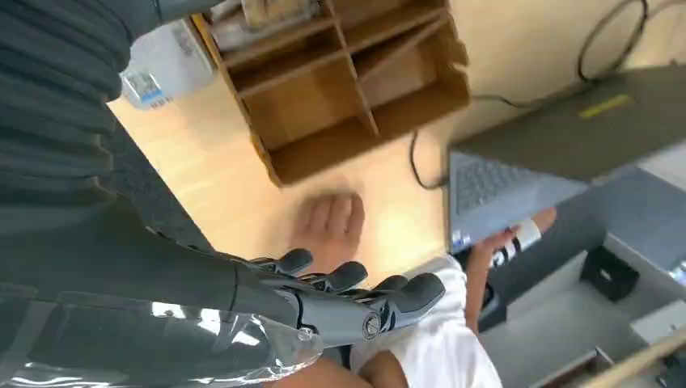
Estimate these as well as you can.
Estimate the camera's range to point (295, 67). (in inches) Answer: 11.4 inches
Point to any box. Answer: (340, 81)
